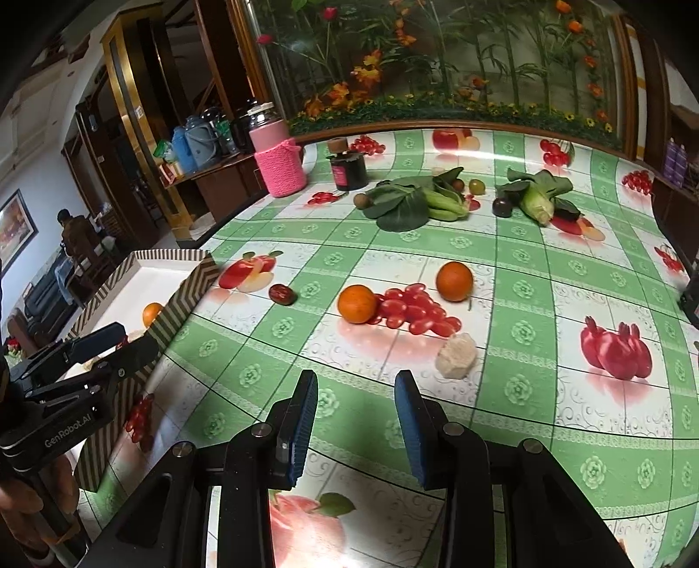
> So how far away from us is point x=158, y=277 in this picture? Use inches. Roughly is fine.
about 14 inches
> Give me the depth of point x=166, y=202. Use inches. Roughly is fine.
about 69 inches
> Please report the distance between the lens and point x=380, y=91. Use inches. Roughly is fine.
about 37 inches
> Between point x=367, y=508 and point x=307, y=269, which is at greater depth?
point x=307, y=269
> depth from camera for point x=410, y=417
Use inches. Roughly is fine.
about 3 inches
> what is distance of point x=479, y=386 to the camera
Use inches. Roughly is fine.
about 6 inches
